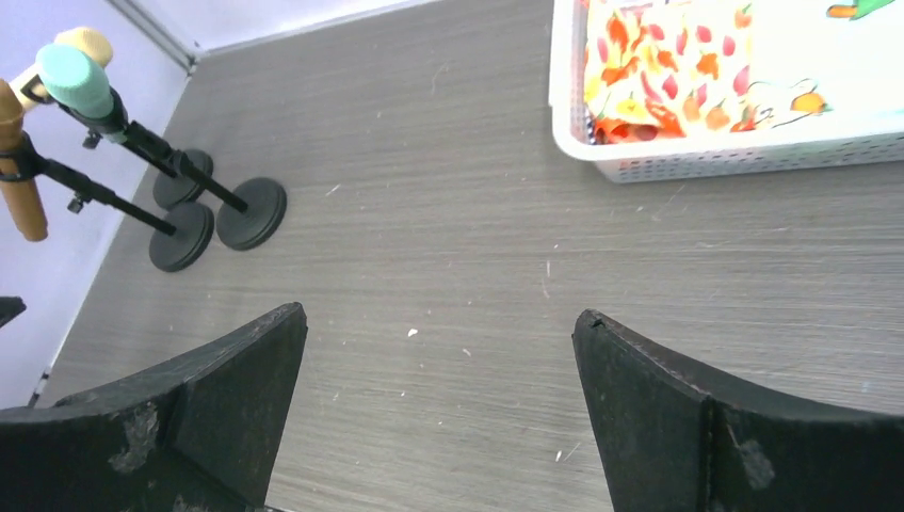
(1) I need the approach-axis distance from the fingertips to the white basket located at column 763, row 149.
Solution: About 185mm.
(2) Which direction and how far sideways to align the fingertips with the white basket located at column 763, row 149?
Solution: 228mm right.
